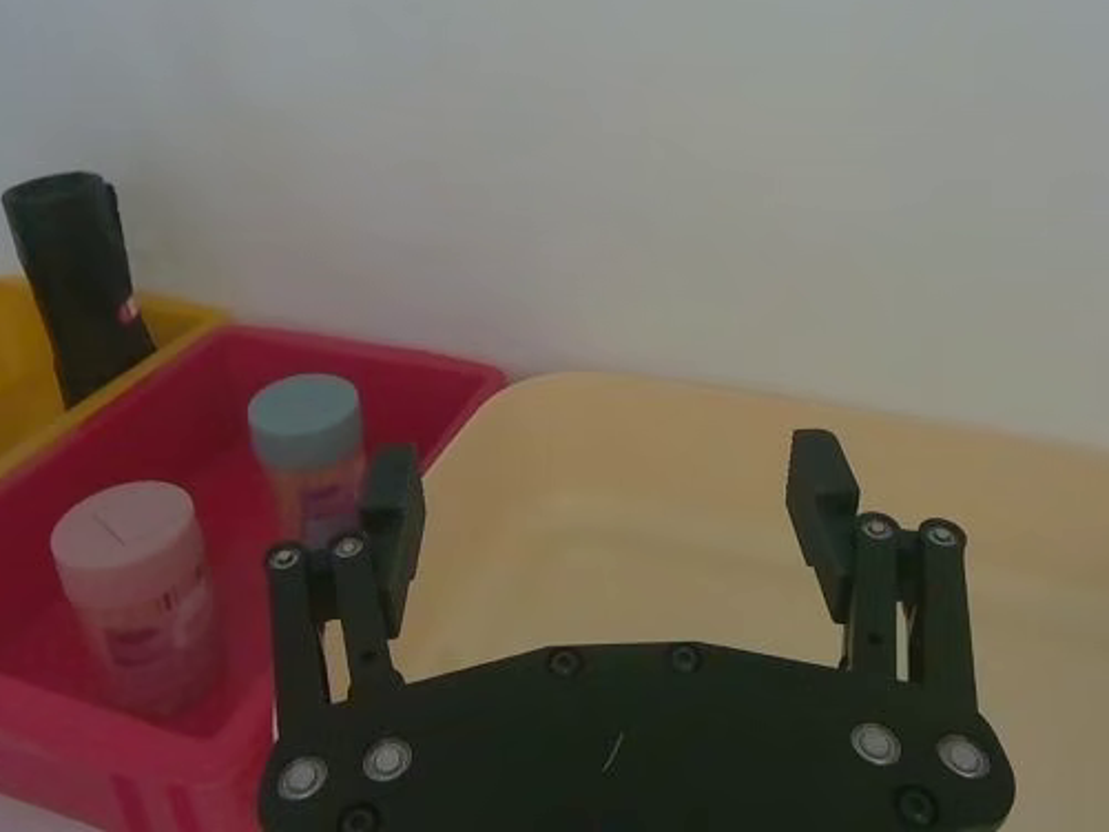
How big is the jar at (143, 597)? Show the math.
Actual size: about 9.0 cm
Edge pixels: (111, 490), (177, 710)
Size in the image = sqrt((177 - 111)^2 + (710 - 490)^2) = 230 px
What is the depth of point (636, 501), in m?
0.440
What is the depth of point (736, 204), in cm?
38.9
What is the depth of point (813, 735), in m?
0.105
